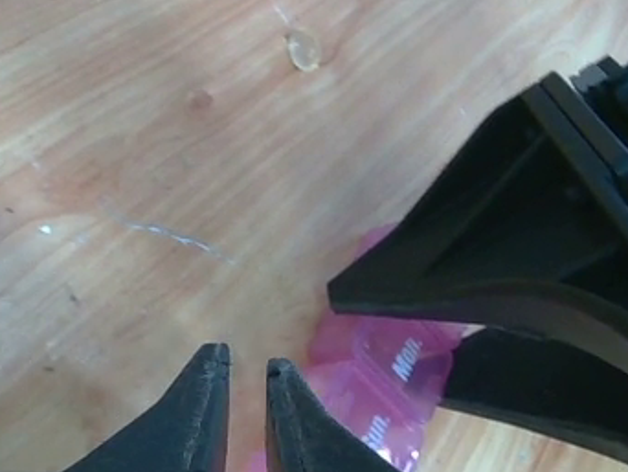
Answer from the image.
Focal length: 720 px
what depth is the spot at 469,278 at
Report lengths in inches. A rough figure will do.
It's about 7 in away.
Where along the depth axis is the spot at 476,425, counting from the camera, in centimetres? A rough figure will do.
The depth is 27 cm.
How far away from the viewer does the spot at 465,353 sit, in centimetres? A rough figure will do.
Around 23 cm.
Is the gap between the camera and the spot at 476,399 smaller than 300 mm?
Yes
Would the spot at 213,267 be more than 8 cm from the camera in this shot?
Yes
